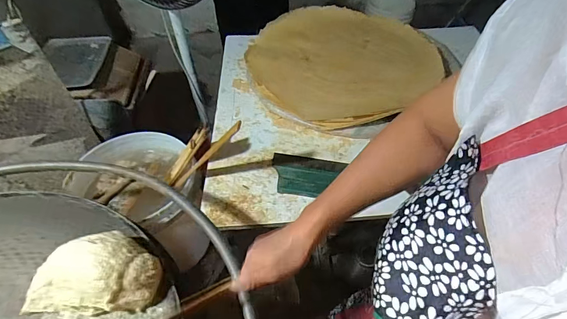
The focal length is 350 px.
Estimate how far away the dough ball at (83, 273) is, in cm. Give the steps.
Opposite edges: (33, 274), (163, 274)
Actual size ≈ 16.7 cm
Size in the image = 163 - 33 = 130 px
Distance = focal length * actual size / size in the image = 350 * 16.7 / 130 = 45.0 cm
